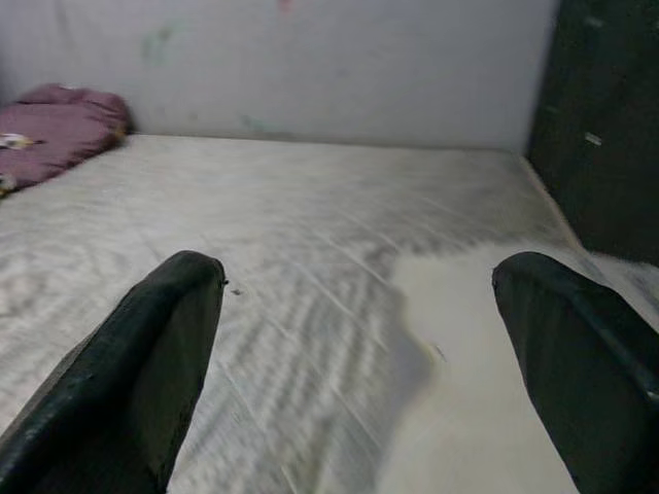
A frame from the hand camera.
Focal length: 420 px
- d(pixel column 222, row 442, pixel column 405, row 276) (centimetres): 27.3
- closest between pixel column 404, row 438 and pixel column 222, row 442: pixel column 404, row 438
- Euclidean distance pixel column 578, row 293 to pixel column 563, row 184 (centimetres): 88.9
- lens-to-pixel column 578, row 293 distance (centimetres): 7.6
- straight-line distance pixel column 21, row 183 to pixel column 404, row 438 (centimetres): 112.0
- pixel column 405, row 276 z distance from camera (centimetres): 51.5
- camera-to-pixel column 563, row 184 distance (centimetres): 84.4
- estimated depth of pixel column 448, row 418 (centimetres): 29.1
